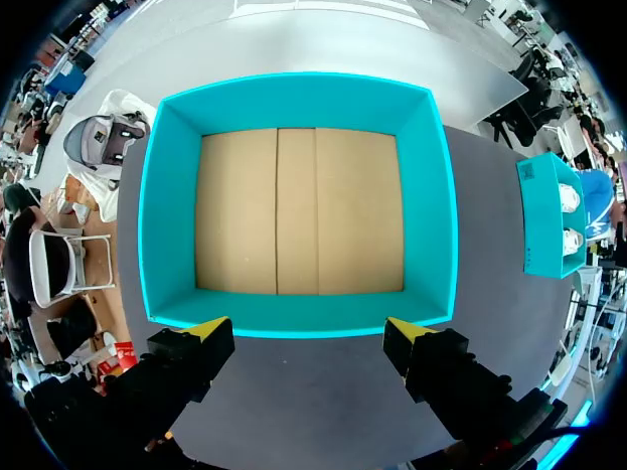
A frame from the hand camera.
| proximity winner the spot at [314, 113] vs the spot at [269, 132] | The spot at [314, 113]. |
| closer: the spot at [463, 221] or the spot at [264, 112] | The spot at [264, 112]. |
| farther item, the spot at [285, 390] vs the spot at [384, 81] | The spot at [285, 390]. |
